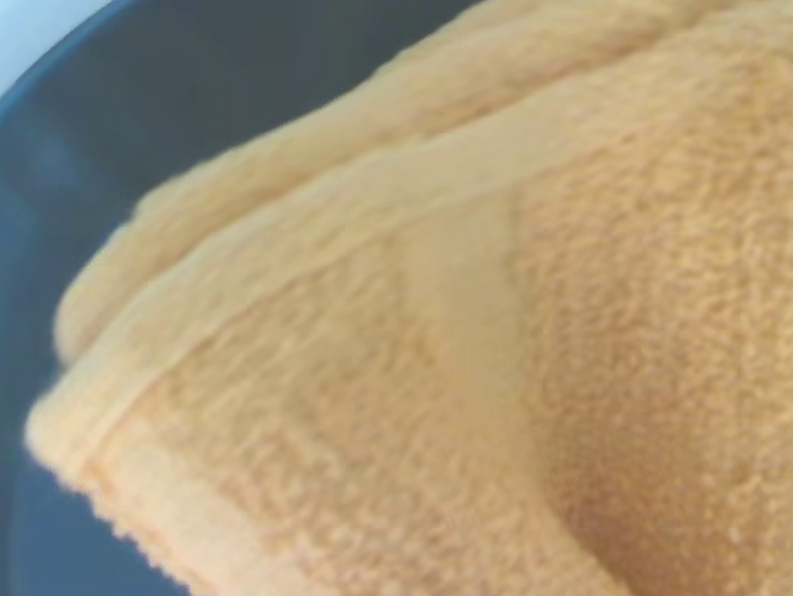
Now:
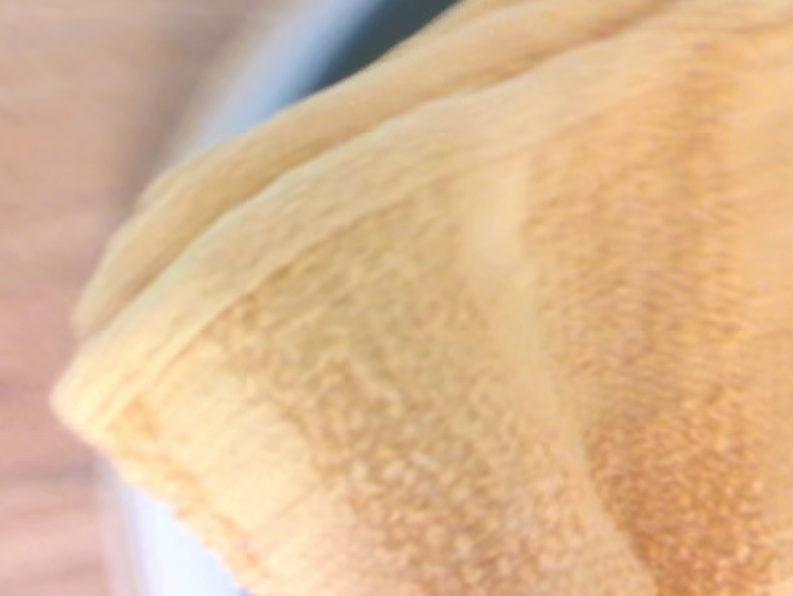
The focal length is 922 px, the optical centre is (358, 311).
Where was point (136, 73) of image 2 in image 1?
out of view
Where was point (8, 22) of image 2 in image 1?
out of view
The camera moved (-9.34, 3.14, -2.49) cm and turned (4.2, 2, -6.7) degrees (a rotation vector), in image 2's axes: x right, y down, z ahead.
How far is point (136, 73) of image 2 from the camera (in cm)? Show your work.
Match in image 1: out of view, so can't triangulate
Depth ~ 19.6 cm
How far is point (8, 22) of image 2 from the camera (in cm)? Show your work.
Match in image 1: out of view, so can't triangulate
Depth ~ 19.6 cm
